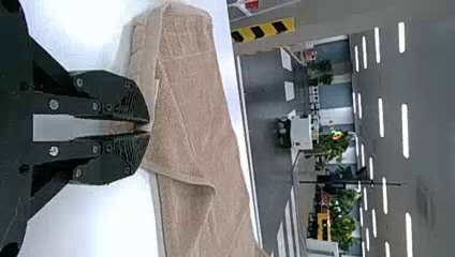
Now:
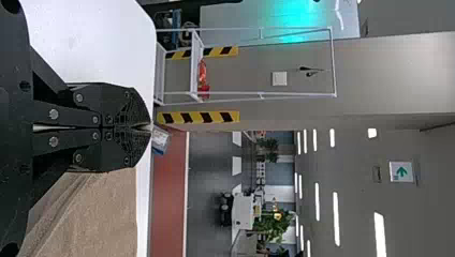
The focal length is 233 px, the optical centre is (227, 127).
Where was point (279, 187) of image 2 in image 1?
[335, 110]
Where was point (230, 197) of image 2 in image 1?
[286, 121]
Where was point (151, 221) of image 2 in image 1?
hidden
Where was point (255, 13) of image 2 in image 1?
out of view
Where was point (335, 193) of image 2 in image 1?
[404, 105]
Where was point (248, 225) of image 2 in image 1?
[307, 145]
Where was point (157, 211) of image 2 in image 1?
hidden
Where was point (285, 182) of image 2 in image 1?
[342, 104]
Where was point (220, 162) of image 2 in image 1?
[272, 89]
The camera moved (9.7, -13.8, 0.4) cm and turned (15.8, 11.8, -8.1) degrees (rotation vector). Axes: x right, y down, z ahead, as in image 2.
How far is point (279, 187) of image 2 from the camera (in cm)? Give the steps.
In image 1: (335, 110)
Lens distortion: small
Corrected for the turn = (335, 110) rotated by (-15.8, -11.8, 8.1) degrees = (280, 185)
Shift in y = 185 - 187 = -2 px, too small to triangulate
Estimated depth ≈ 1428.8 cm
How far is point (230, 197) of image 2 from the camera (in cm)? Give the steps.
In image 1: (286, 121)
Lens distortion: small
Corrected for the turn = (286, 121) rotated by (-15.8, -11.8, 8.1) degrees = (233, 191)
Shift in y = 191 - 197 = -6 px, too small to triangulate
Estimated depth ≈ 513.7 cm
